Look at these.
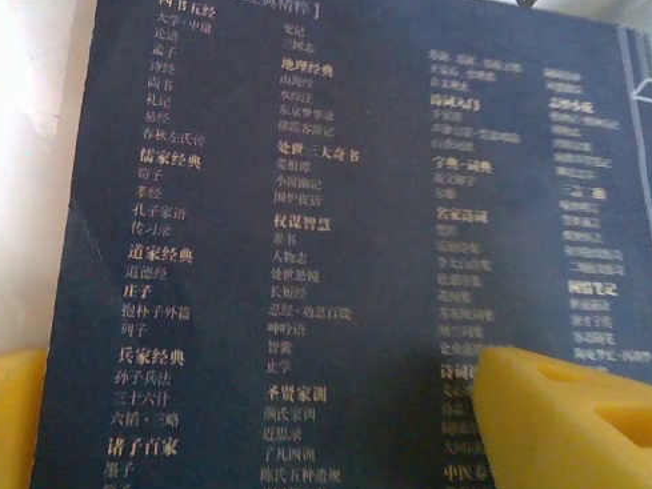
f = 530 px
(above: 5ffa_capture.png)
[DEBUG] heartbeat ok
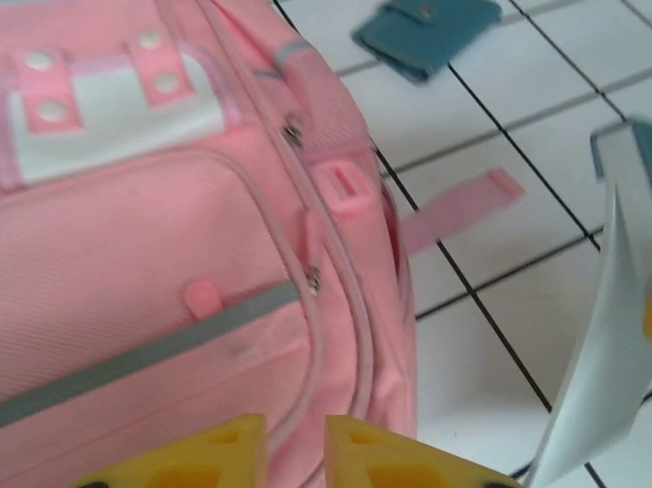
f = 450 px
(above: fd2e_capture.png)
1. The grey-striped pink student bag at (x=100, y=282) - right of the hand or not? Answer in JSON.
{"result": false}
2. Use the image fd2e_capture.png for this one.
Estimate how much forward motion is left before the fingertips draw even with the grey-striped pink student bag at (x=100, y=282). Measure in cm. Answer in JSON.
{"result_cm": 9.5}
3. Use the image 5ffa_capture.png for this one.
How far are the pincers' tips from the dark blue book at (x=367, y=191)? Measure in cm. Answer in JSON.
{"result_cm": 4.0}
